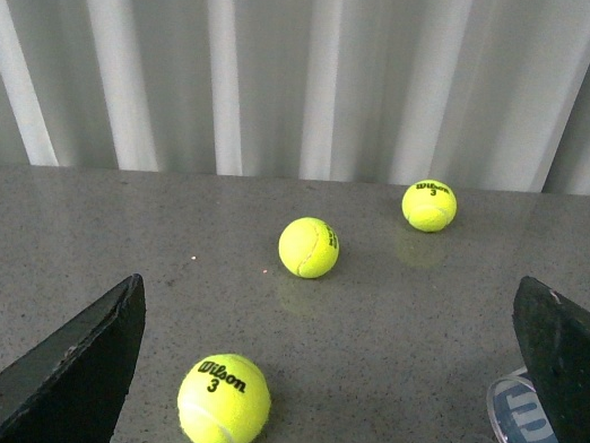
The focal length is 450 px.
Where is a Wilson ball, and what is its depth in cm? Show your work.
Location: (225, 402)
Opposite edges: (176, 404), (270, 404)
Size in the image = 270 - 176 = 94 px
True size: about 6.8 cm
Depth = focal length * true size / size in the image = 450 * 6.8 / 94 = 32.6 cm
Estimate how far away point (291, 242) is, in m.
0.491
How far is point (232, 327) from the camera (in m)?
0.448
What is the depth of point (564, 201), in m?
0.710
